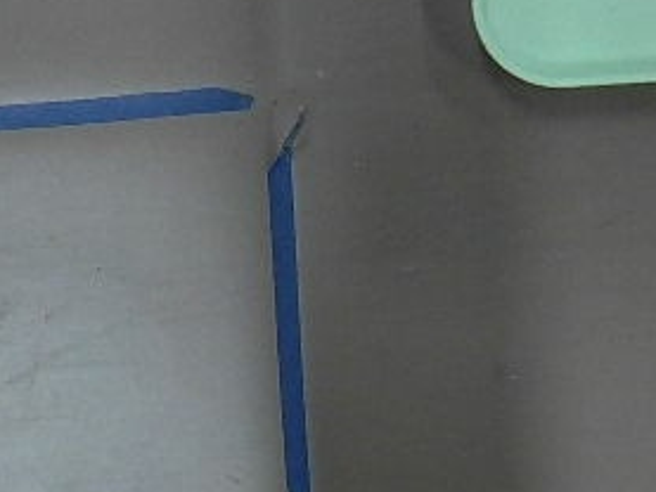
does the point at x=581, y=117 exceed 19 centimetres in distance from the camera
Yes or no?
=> yes
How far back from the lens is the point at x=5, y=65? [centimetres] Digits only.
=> 44.0
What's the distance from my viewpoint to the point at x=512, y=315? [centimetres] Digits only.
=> 46.4
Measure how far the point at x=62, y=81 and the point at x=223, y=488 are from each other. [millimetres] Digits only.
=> 182
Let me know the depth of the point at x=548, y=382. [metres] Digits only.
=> 0.467
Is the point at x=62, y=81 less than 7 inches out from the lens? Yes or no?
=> no
